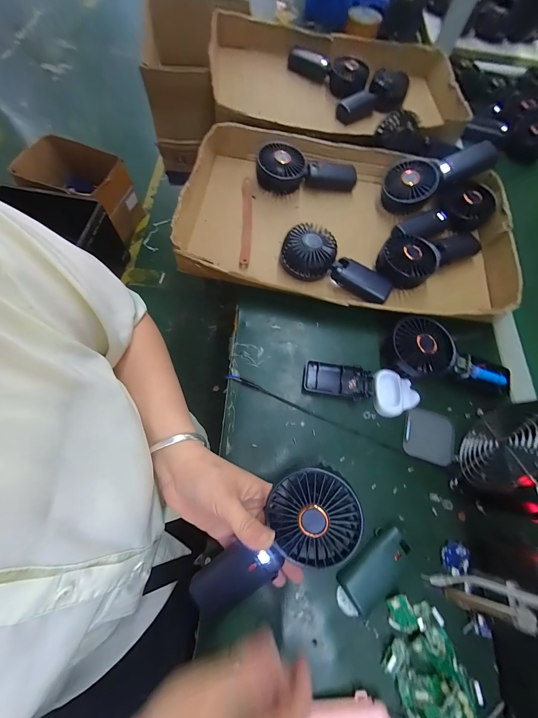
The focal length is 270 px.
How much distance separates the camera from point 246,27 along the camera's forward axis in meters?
0.552

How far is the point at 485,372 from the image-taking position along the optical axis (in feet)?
1.236

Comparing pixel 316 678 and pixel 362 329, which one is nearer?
pixel 316 678

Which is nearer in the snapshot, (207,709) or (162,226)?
(207,709)

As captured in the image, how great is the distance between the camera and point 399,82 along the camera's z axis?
0.567 m

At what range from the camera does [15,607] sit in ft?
0.543

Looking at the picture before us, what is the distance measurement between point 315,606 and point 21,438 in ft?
1.059

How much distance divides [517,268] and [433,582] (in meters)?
0.428

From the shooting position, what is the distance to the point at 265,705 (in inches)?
7.51

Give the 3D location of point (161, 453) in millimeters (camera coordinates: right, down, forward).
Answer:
(-110, 96, 275)

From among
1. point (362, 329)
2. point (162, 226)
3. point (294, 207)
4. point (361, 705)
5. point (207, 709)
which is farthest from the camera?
point (162, 226)

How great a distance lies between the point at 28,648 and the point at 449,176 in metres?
0.739

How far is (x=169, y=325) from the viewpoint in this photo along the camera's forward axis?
1178 millimetres

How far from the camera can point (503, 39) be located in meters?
0.686

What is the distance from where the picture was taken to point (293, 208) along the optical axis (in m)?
0.489

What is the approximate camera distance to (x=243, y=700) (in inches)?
7.51

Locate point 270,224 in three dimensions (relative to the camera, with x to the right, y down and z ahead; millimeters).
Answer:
(3, -240, 478)

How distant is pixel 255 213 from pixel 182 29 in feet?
2.560

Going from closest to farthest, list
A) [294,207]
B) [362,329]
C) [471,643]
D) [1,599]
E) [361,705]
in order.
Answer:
1. [1,599]
2. [361,705]
3. [471,643]
4. [362,329]
5. [294,207]

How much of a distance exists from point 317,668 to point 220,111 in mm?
813

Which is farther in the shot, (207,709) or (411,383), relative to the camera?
(411,383)

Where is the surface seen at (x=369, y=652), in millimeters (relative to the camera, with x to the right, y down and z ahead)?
(103, 303, 278)

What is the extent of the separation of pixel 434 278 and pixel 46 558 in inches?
22.56
